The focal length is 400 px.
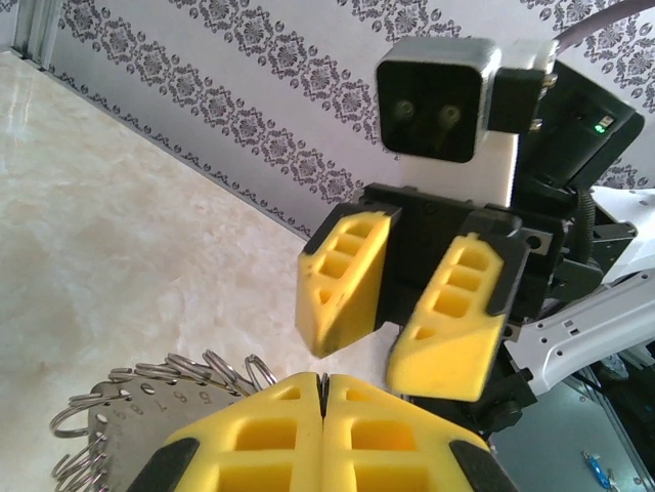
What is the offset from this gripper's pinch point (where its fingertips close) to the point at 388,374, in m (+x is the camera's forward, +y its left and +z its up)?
(0.028, -0.020, -0.004)

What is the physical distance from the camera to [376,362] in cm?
54.8

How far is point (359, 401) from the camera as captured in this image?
7.8 cm

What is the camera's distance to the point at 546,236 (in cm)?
17.1

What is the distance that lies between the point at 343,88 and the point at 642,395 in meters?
3.723

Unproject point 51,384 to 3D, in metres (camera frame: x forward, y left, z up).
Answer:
(0.310, 0.209, -0.105)

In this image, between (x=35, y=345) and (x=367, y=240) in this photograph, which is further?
(x=35, y=345)

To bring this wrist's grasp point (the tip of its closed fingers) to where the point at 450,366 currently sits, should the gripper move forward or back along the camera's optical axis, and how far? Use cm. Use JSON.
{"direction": "forward", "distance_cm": 3.0}

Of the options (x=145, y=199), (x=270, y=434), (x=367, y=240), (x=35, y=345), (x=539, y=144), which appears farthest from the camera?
(x=145, y=199)

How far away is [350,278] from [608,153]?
17.7 centimetres

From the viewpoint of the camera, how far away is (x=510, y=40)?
0.556m

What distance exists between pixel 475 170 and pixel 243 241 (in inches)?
17.14

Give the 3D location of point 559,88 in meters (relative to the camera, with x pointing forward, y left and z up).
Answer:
(0.199, -0.119, 0.080)

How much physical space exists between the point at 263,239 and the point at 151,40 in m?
0.361

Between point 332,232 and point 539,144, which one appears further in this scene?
point 539,144

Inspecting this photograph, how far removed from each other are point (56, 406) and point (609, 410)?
1.030 metres

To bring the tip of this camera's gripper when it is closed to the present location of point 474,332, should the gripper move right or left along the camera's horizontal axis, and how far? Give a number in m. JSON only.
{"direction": "right", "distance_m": 0.046}

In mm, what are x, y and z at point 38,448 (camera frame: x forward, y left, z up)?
(278, 197, -139)

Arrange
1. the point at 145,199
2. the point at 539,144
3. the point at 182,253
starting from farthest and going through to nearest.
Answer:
the point at 145,199 > the point at 182,253 > the point at 539,144

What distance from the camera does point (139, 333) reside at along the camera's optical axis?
38.2cm

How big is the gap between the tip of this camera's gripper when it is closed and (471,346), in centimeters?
5.4

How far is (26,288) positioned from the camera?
1.152 ft

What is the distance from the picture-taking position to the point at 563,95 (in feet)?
0.654

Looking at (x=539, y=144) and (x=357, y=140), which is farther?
(x=357, y=140)

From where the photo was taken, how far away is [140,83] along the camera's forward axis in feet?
2.175

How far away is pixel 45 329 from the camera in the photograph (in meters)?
0.336

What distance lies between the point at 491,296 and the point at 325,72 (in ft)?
1.843
